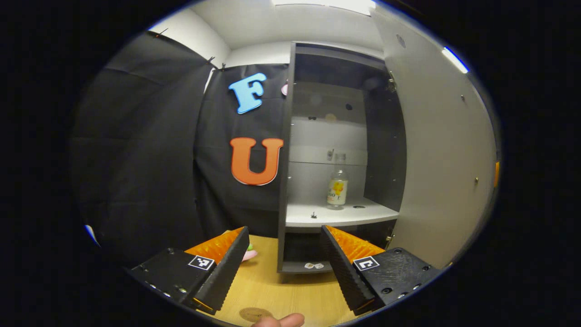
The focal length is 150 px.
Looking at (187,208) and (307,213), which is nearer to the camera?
(307,213)

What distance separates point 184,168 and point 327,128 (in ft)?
2.49

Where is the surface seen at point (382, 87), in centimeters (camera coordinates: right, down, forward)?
(34.6, -32.8, 38.1)

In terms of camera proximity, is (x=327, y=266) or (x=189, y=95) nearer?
(x=327, y=266)

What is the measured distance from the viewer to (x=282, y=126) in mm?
737

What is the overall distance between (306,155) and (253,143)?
1.077 feet

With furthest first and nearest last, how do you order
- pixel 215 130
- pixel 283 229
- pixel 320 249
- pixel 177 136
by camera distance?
pixel 215 130, pixel 177 136, pixel 320 249, pixel 283 229

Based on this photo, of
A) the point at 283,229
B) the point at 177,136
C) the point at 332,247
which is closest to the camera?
the point at 332,247

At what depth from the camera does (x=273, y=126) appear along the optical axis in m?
0.74

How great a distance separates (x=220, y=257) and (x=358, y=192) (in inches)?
21.82

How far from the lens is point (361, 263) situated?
63 mm

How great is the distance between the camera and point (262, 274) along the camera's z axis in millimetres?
388

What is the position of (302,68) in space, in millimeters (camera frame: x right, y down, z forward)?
(49, -417, 431)

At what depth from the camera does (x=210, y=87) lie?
2.537 feet

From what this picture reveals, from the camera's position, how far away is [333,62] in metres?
0.37

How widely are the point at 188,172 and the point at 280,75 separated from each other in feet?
2.91

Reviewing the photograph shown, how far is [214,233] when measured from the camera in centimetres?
73.6

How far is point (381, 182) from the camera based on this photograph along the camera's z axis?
1.375 ft

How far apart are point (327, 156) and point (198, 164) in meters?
0.71

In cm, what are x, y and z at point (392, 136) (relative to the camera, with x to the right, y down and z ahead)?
(33.1, -10.8, 36.9)

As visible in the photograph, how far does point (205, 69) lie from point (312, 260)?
131.4cm

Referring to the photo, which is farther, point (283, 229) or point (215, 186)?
point (215, 186)

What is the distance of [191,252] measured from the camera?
0.236 ft
